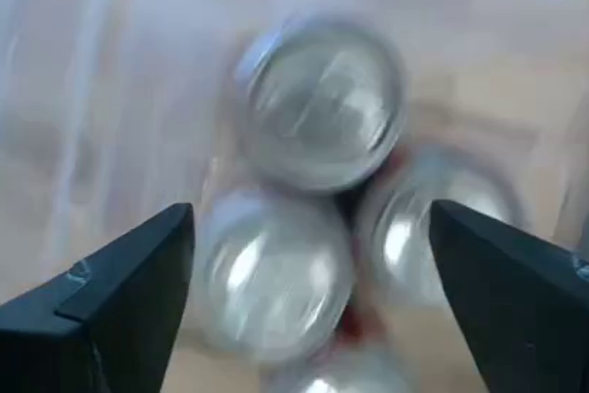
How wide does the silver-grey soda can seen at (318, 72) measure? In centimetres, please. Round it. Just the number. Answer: 6
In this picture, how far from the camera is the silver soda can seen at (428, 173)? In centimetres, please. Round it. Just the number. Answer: 16
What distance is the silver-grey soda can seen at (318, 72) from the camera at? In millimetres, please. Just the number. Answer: 157
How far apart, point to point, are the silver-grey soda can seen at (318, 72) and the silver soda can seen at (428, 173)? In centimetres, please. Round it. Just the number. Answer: 5
